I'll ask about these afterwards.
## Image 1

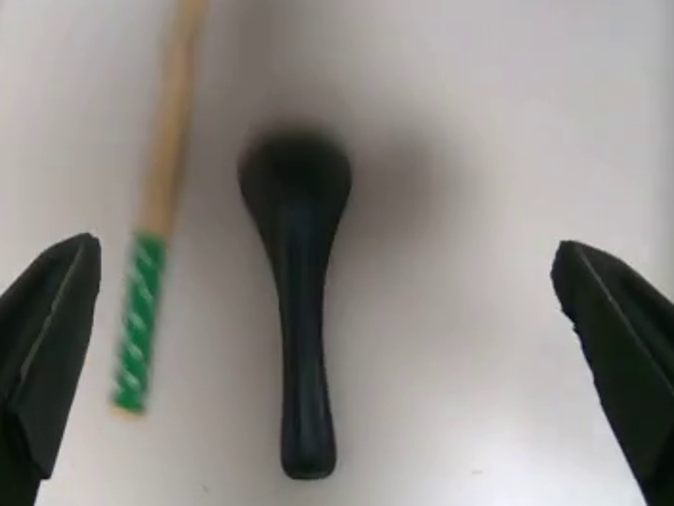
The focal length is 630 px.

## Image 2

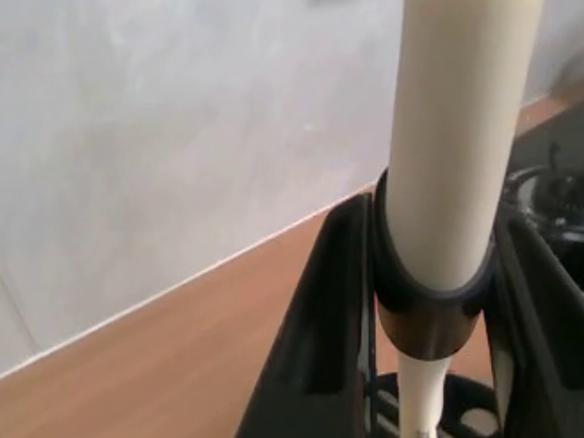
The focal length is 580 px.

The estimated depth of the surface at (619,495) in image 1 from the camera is 9.9 inches.
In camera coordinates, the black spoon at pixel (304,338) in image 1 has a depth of 9.5 inches.
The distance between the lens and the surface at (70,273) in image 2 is 26.4 inches.
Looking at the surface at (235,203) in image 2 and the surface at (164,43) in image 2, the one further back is the surface at (235,203) in image 2.
